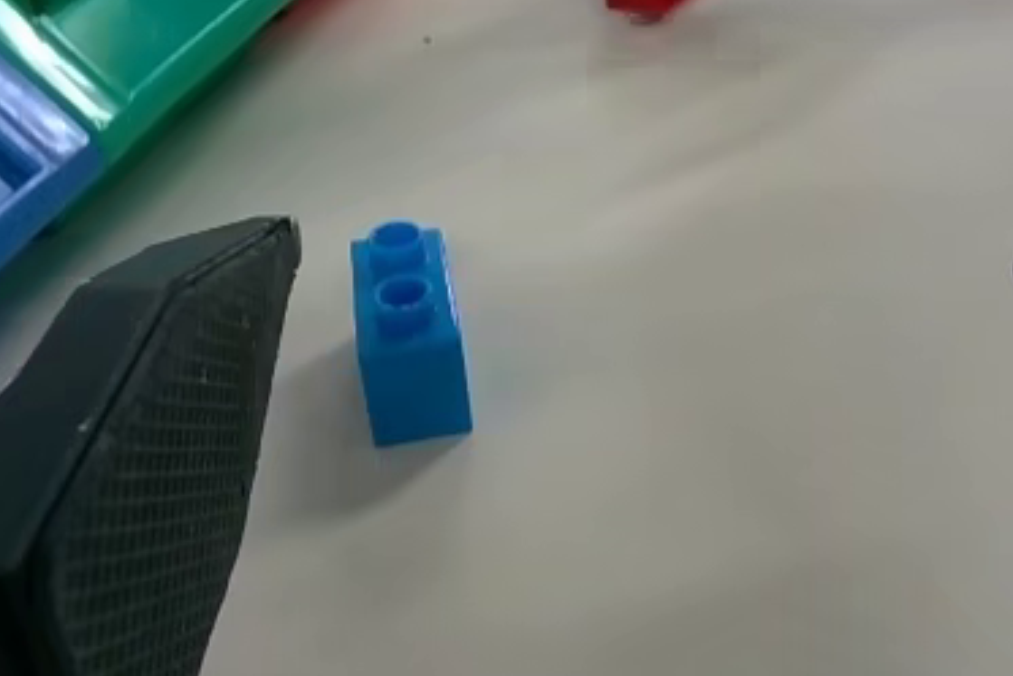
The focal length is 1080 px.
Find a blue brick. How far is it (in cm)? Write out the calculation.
Position in the image: (403, 286)
Endpoints: (389, 223), (425, 437)
Size in the image = sqrt((425 - 389)^2 + (437 - 223)^2) = 217 px
Real size ≈ 3.8 cm
Depth = focal length * real size / size in the image = 1080 * 3.8 / 217 = 18.9 cm
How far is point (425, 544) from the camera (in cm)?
15.9
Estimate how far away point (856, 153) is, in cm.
24.7
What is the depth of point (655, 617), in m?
0.145
